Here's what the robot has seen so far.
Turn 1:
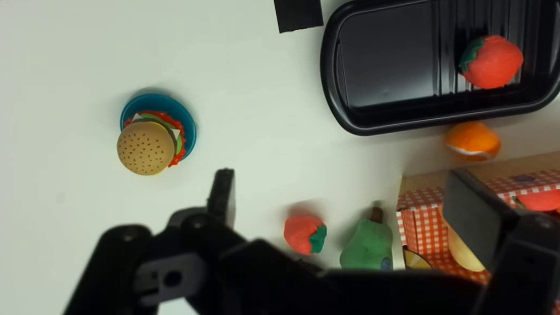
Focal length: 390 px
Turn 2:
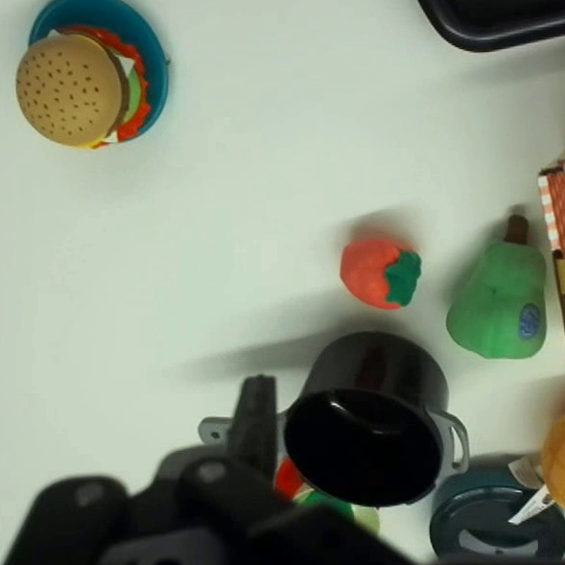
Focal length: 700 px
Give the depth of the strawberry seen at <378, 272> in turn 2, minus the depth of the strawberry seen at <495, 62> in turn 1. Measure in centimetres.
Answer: 9.0 cm.
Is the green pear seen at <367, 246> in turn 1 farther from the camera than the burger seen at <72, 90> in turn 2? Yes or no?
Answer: Yes.
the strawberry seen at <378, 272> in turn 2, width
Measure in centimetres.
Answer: About 5.5 cm.
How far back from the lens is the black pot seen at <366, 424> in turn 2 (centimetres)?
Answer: About 58.6 cm.
